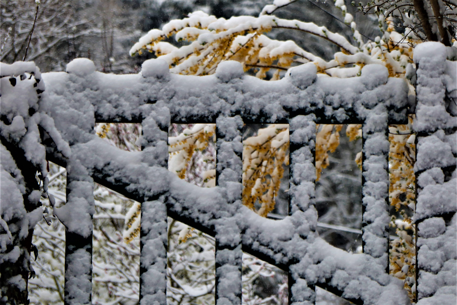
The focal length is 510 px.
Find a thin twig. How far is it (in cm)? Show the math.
Location: (31, 32)
Endpoints: (24, 61), (38, 4)
Apparent span = √((38 − 24)² + (61 − 4)²) = 59 px
True span ≈ 18.1 cm
Distance from the camera = focal length × true span / apparent span = 510 × 18.1 / 59 = 156.5 cm
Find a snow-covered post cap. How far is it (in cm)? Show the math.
Location: (430, 51)
Endpoints: (414, 52), (447, 50)
Apparent span = √((447 − 414)² + (52 − 50)²) = 33 px
True span ≈ 8.0 cm
Distance from the camera = focal length × true span / apparent span = 510 × 8.0 / 33 = 123.6 cm
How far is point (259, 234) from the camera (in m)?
1.209
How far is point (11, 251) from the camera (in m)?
1.132
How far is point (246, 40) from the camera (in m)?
1.662
